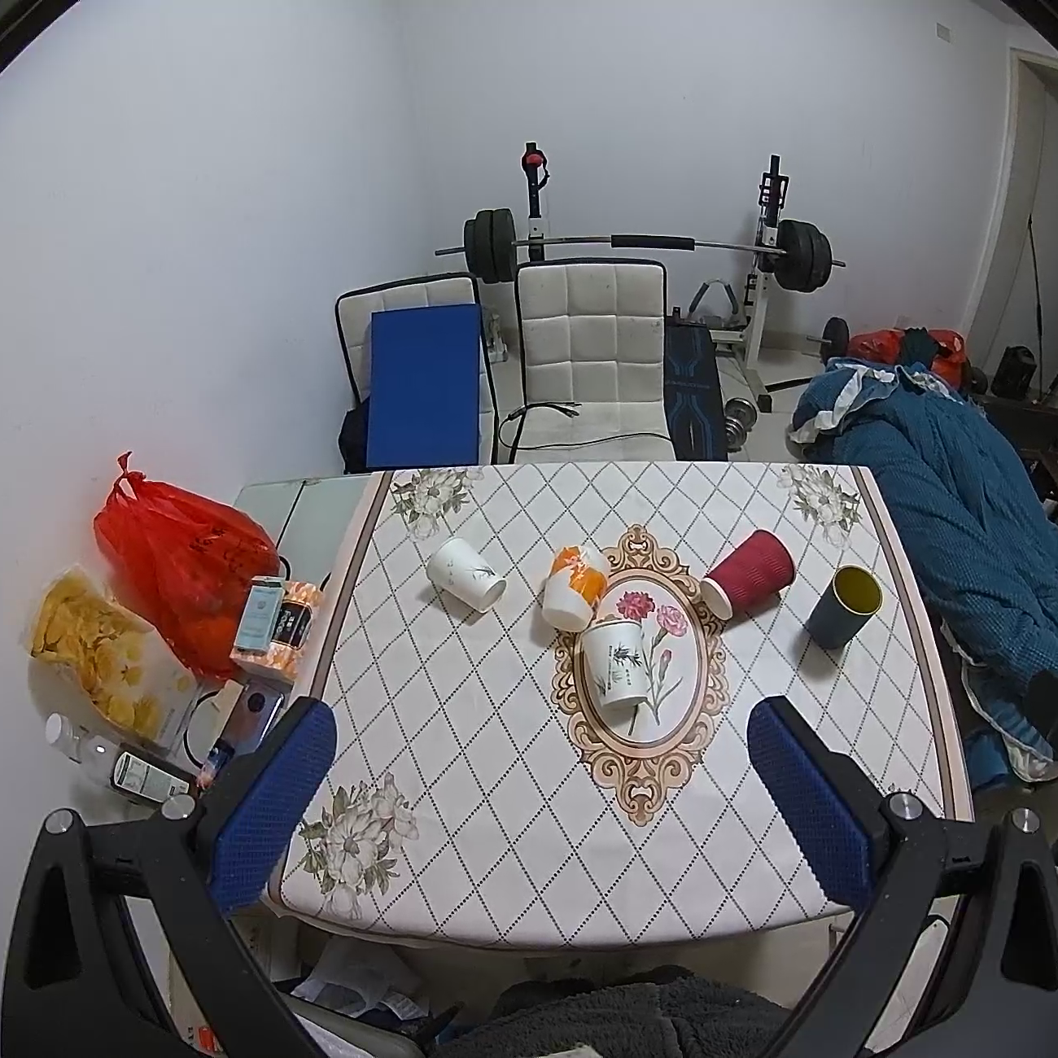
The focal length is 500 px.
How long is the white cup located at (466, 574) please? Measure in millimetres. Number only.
100
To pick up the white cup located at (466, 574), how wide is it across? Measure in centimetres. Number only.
6.7
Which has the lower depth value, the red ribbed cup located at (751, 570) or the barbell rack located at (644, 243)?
red ribbed cup
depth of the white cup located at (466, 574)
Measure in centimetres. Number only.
61.6
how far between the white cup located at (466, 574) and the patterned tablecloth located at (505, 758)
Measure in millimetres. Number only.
227
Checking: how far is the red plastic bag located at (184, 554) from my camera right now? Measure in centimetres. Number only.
54.5
